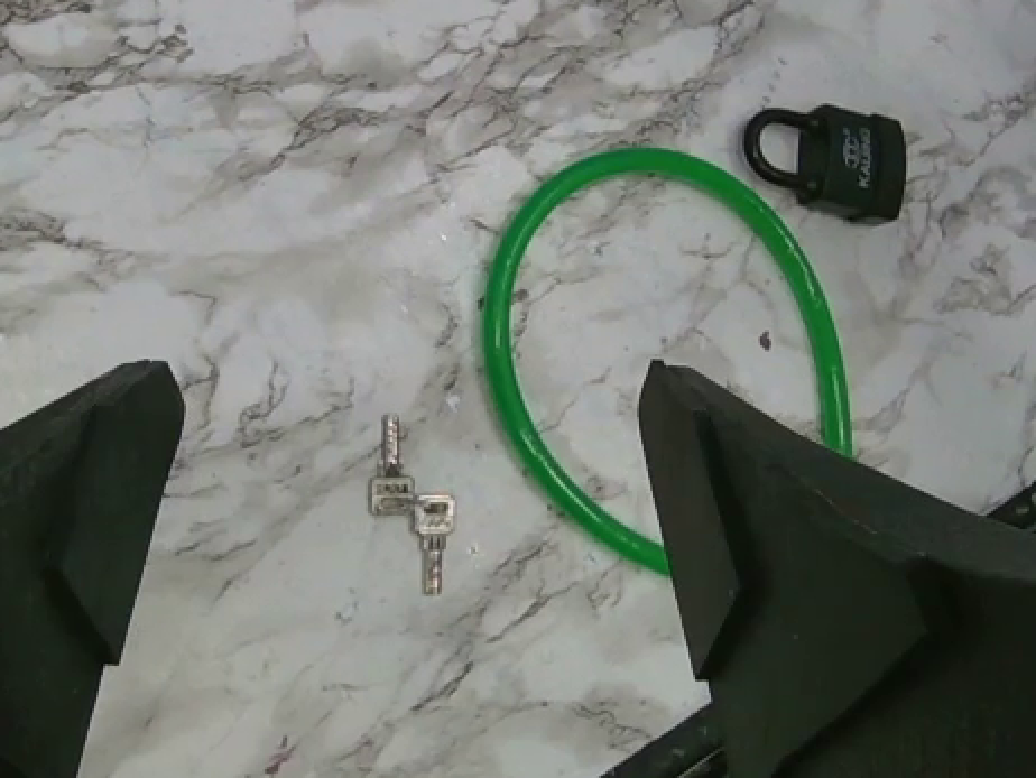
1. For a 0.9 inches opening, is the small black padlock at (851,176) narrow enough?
No.
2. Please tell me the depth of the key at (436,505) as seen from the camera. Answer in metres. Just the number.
0.368
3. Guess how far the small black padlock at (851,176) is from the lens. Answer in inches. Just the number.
17.7
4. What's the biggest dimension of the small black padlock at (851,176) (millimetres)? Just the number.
89
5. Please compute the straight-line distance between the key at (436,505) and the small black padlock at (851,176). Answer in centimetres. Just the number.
27.0
